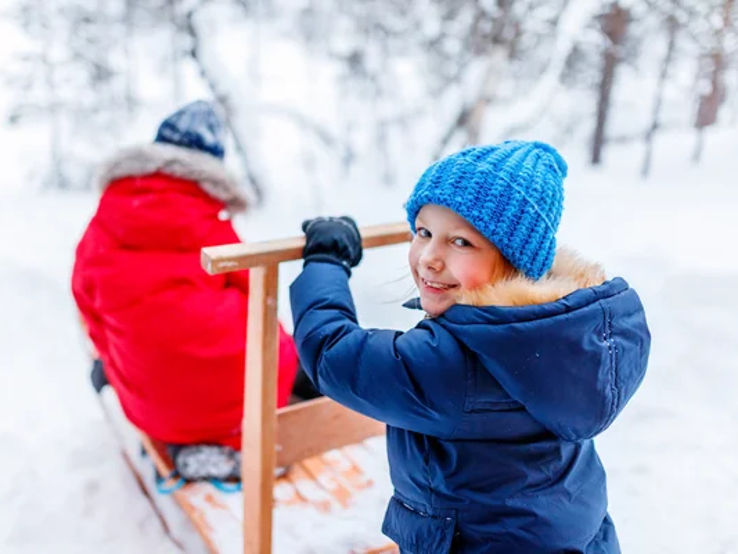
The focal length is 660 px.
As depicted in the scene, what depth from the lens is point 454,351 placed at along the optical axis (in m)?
1.31

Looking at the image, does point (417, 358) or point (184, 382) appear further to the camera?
point (184, 382)

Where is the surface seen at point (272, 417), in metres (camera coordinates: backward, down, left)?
(-1.99, 0.43, 0.29)

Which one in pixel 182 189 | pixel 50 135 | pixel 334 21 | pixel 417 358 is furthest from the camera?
pixel 50 135

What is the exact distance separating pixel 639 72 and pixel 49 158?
28.5 feet

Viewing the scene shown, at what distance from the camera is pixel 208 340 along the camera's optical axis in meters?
2.40

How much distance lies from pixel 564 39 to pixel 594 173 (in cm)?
134

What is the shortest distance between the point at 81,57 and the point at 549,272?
9351 mm

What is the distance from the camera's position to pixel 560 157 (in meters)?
1.48

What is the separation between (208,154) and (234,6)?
211 inches

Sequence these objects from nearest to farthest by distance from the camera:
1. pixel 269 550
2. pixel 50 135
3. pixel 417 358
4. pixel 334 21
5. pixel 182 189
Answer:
pixel 417 358 < pixel 269 550 < pixel 182 189 < pixel 334 21 < pixel 50 135

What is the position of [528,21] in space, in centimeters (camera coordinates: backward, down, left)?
(-610, -237, -148)

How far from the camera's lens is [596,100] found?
6337mm

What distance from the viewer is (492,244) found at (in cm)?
141

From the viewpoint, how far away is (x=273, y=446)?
203cm

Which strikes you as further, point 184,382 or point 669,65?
point 669,65

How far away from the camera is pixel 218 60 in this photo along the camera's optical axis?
6.83m

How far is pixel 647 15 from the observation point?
17.8 ft

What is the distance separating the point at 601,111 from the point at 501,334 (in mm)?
5457

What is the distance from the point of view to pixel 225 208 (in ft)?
8.49

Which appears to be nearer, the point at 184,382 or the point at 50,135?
the point at 184,382

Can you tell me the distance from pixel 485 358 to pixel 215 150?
1.82 metres

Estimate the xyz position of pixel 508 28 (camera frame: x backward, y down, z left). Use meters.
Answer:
(-6.20, -2.34, -1.32)
